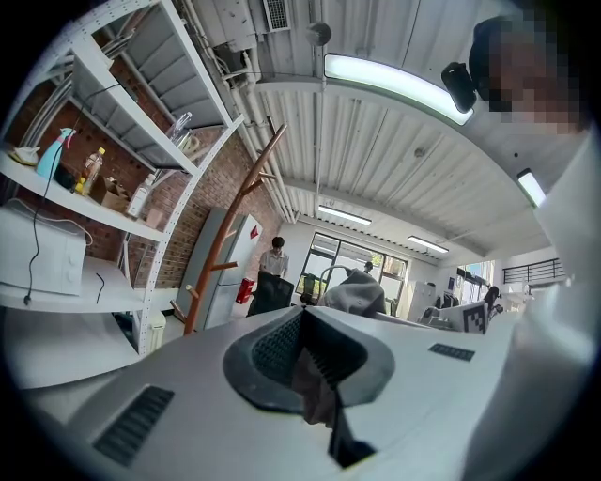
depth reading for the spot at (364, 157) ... 1.83 m
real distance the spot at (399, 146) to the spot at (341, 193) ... 1.45 m
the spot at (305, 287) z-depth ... 4.34 m
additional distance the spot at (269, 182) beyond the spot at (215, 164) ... 1.22 m
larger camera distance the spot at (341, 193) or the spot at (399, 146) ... the spot at (341, 193)
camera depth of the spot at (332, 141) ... 1.77 m
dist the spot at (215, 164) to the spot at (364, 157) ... 2.05 m
